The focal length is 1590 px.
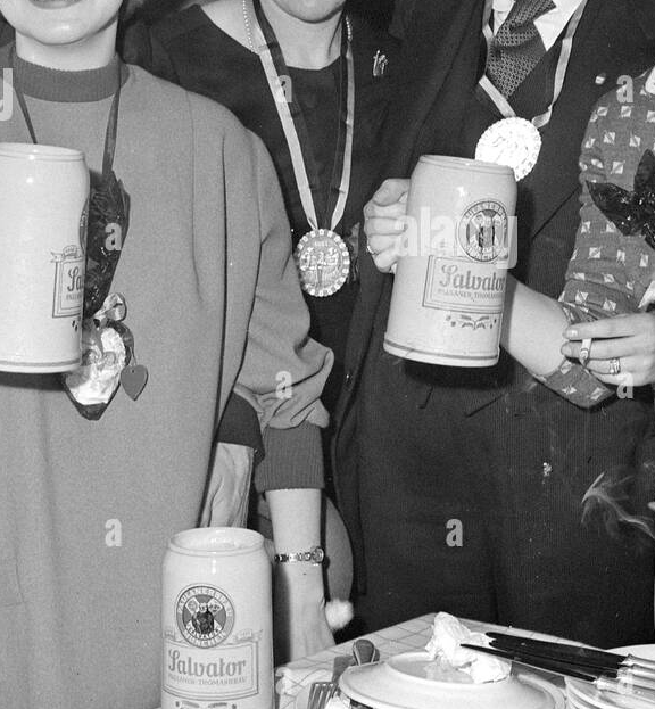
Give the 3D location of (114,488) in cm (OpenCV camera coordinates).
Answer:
(-27, 17, 207)

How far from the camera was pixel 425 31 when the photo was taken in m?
2.63

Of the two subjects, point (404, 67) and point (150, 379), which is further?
point (404, 67)

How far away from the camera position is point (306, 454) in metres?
2.29

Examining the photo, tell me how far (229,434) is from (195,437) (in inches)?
4.1

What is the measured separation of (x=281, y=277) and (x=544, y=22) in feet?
2.24

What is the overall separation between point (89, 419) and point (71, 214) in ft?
1.48

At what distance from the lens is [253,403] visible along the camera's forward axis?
88.7 inches

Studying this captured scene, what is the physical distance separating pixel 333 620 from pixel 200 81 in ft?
2.76

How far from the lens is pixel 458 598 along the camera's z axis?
8.63 feet

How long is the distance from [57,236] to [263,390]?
0.64m

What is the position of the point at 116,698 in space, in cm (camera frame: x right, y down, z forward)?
(-27, 44, 208)

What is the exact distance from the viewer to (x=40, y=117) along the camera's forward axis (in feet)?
6.83

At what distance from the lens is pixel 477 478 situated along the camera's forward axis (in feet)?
8.49

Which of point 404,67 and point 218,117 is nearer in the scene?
point 218,117

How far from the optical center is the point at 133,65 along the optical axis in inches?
89.4

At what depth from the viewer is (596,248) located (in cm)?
232

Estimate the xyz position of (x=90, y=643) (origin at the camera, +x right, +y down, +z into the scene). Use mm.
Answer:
(-299, 365, 2070)

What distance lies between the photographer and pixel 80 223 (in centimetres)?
169

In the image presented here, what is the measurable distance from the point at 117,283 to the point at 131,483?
256 mm
